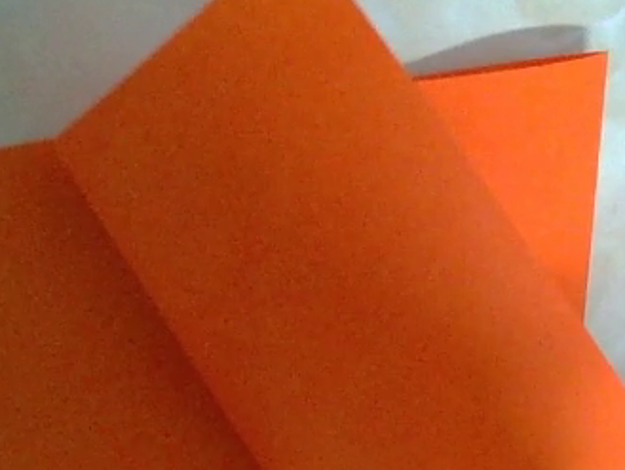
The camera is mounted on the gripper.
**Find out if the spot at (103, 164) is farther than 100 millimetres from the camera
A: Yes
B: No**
B

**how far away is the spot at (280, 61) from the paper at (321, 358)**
29 millimetres

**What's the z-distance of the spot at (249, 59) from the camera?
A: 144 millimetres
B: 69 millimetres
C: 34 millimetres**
B

